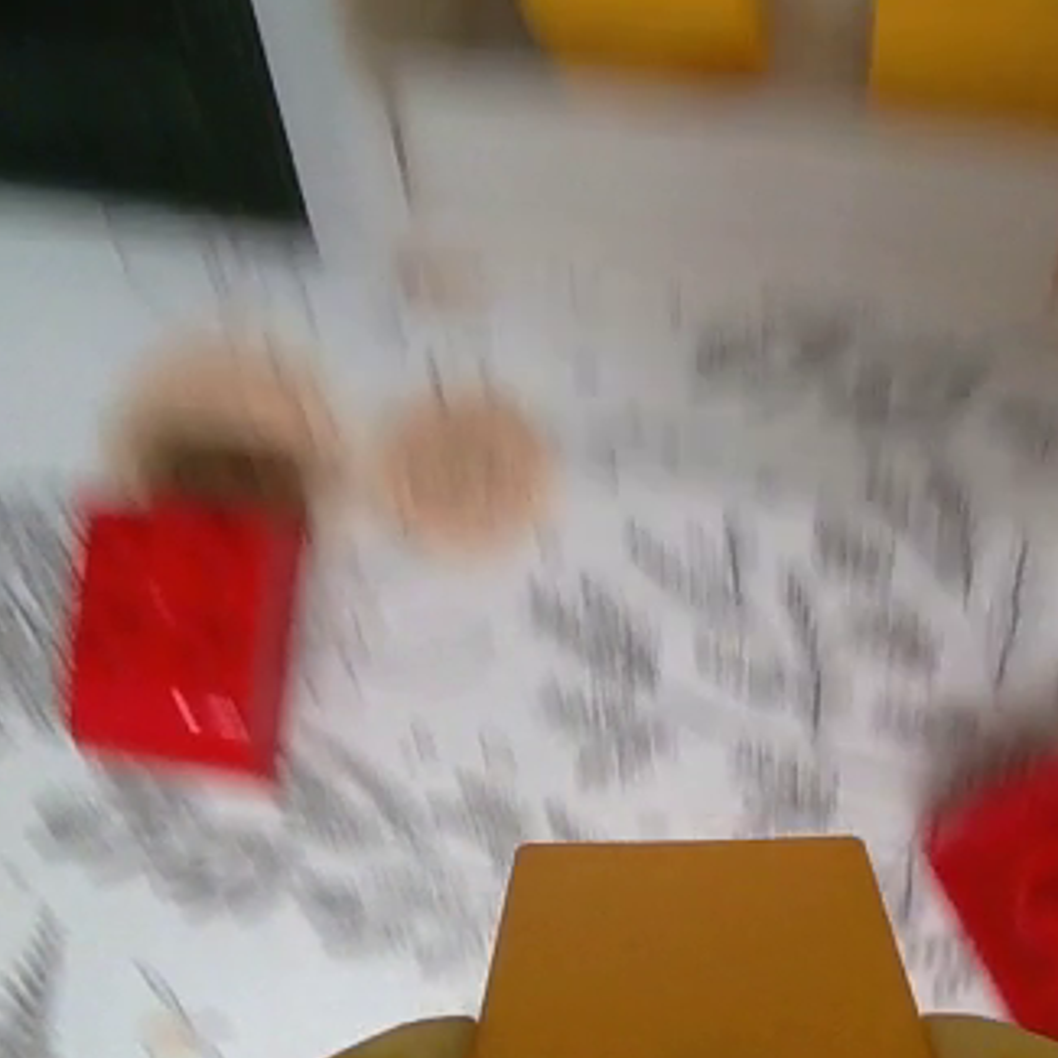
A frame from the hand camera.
<question>open gripper how much for the red rectangular plastic brick at pixel (x=190, y=587)?
Options: 33 mm | 60 mm</question>
<answer>33 mm</answer>
<question>Give the depth of the red rectangular plastic brick at pixel (x=190, y=587) relative to the camera.
Options: 339 mm | 200 mm</question>
<answer>200 mm</answer>
